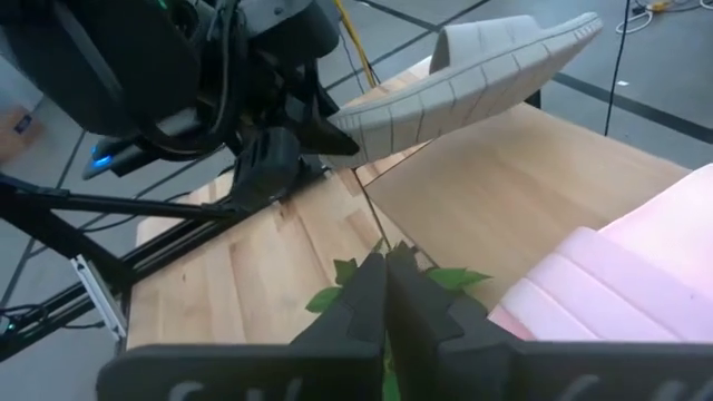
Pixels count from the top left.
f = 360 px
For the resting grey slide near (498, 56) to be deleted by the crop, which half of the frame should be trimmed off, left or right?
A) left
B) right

B

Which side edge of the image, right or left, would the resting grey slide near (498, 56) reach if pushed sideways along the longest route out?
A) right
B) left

B

